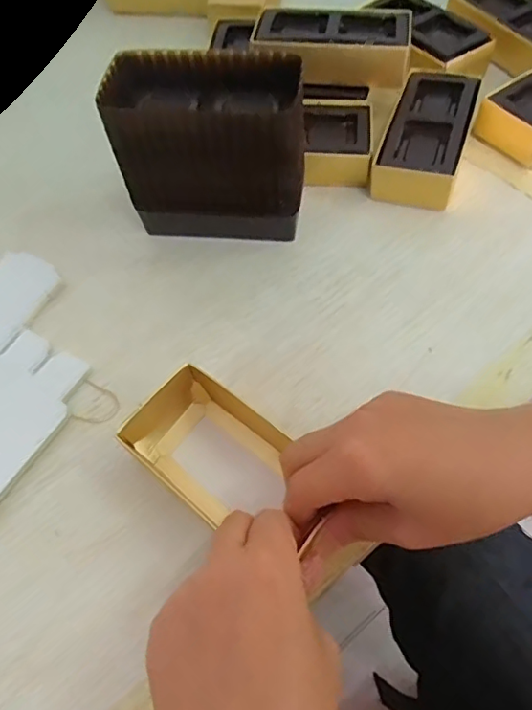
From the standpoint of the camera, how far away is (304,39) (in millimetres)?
398

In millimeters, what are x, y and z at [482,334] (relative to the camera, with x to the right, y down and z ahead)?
(133, -13, 333)

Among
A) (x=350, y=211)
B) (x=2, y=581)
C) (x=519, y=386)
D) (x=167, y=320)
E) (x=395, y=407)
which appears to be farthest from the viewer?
(x=350, y=211)

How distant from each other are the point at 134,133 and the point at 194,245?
91 millimetres

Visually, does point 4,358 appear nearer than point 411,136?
Yes

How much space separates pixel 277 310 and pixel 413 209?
0.127 metres

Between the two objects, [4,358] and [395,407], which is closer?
[395,407]

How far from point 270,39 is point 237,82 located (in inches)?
3.61

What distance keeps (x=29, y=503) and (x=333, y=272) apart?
23.1 cm

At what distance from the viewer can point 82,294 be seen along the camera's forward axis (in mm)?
367

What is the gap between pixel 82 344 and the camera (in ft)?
1.136

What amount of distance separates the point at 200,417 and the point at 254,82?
8.05 inches

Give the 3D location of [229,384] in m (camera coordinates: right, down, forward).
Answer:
(-0.022, 0.018, 0.329)

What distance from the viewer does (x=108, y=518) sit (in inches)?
11.38

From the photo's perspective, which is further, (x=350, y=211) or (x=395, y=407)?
(x=350, y=211)

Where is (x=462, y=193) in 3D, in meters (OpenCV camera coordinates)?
(0.141, -0.116, 0.391)

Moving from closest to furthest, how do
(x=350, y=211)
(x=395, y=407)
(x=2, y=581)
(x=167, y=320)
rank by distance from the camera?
(x=395, y=407), (x=2, y=581), (x=167, y=320), (x=350, y=211)

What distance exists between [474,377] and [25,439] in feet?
0.864

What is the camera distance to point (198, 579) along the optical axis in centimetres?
20.9

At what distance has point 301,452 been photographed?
0.252m

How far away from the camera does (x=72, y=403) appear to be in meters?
0.326

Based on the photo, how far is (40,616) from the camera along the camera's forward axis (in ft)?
0.866

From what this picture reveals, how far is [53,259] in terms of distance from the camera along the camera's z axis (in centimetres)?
37.9
